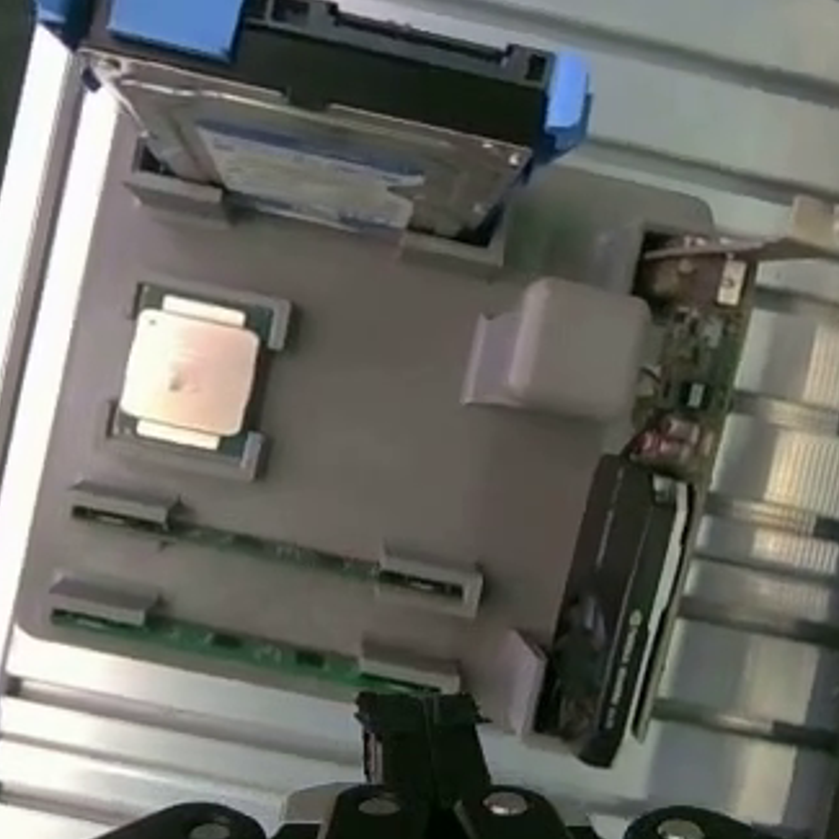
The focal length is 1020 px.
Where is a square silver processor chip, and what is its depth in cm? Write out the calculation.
Location: (187, 391)
Opposite edges: (126, 366), (250, 393)
Size in the image = sqrt((250 - 126)**2 + (393 - 366)**2) = 127 px
Actual size ~ 4.4 cm
Depth = focal length * actual size / size in the image = 1020 * 4.4 / 127 = 35.3 cm
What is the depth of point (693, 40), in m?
0.377
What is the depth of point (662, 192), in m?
0.370
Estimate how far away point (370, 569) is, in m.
0.361
